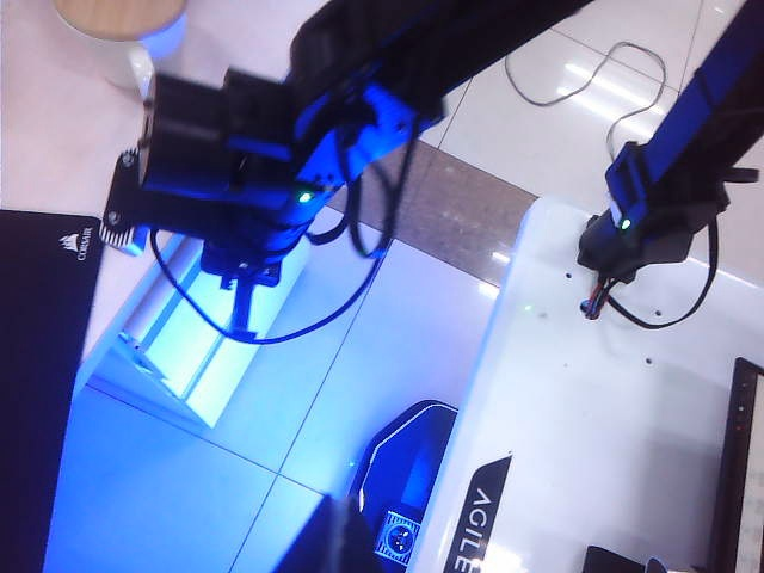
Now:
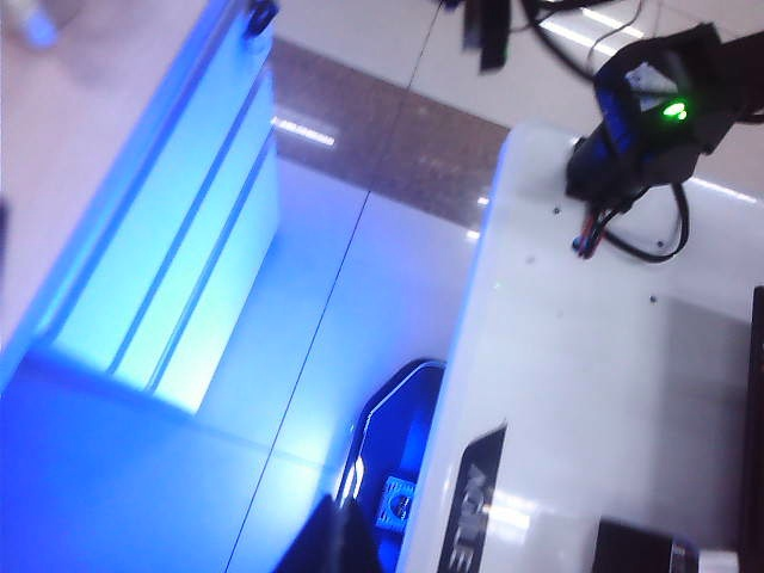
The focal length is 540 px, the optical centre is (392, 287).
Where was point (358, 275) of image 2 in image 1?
[377, 315]
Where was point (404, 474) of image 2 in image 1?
[404, 509]
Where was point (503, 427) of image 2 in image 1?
[508, 457]
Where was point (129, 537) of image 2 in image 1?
[135, 544]
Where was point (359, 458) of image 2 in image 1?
[362, 490]
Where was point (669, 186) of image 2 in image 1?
[666, 265]
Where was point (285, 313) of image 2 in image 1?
[305, 344]
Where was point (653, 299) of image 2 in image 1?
[649, 361]
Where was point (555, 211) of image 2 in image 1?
[567, 276]
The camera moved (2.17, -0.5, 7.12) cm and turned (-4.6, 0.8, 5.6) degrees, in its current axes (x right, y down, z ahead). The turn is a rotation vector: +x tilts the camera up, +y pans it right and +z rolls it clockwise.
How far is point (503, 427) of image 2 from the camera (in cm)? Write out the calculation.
In image 1: (508, 457)
Lens distortion: small
With the camera's turn undone = (508, 457) rotated by (4.6, -0.8, -5.6) degrees = (511, 399)
Parallax in y = 399 - 427 = -28 px
Pixels from centre = 399 - 287 = 112 px
Depth = (focal length * move down - pixels from centre * move ahead) / parallax = (540 * (-0.5) - 112 * 7.12) / (-28) = (-270 - 797.44) / (-28) = -1067.44 / (-28) = 38.1 cm
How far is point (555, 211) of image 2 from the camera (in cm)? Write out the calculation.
In image 1: (567, 276)
Lens distortion: small
With the camera's turn undone = (567, 276) rotated by (4.6, -0.8, -5.6) degrees = (556, 216)
Parallax in y = 216 - 211 = 5 px, too small to triangulate
Estimated depth ~ 45.2 cm
